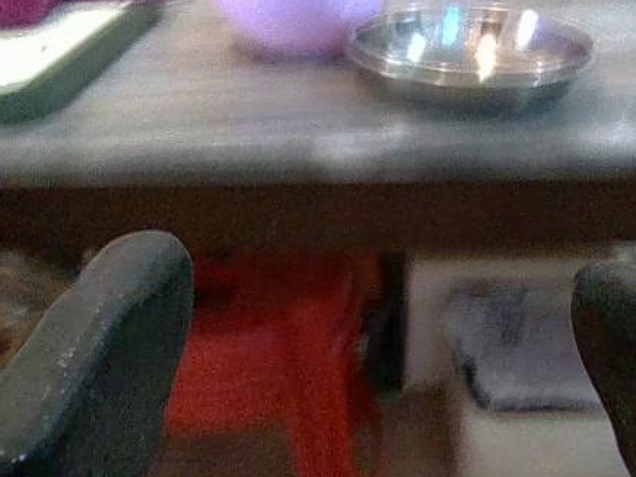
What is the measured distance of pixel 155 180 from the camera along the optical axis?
316mm

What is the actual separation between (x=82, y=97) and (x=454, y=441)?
0.763m

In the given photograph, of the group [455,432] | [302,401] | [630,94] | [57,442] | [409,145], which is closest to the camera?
[57,442]

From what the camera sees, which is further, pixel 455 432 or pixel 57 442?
pixel 455 432

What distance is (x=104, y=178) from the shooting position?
0.317 m

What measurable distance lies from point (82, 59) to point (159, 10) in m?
0.211

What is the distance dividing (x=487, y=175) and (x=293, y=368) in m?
0.362

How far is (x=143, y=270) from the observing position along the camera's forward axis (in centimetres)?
8.3

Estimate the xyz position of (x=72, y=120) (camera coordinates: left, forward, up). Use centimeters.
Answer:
(14.7, 36.0, 7.1)

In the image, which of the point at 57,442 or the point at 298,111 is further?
the point at 298,111

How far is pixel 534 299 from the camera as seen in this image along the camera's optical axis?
2.945 feet

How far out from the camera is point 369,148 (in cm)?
32.1

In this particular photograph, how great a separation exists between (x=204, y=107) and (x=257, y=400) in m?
0.344

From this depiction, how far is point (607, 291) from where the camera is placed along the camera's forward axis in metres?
0.090

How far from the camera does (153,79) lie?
0.420m

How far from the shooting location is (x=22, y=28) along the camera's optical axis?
44.5cm

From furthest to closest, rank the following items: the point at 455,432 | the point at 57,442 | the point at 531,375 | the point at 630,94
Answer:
1. the point at 455,432
2. the point at 531,375
3. the point at 630,94
4. the point at 57,442

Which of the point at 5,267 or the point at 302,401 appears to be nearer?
the point at 302,401

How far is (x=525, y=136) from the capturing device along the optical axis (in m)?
0.328

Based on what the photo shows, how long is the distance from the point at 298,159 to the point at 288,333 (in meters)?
0.313

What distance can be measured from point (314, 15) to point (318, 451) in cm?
48.1

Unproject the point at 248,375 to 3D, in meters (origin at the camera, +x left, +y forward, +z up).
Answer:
(0.069, 0.597, -0.137)

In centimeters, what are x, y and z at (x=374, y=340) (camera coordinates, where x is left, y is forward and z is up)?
(-10.0, 104.1, -18.0)
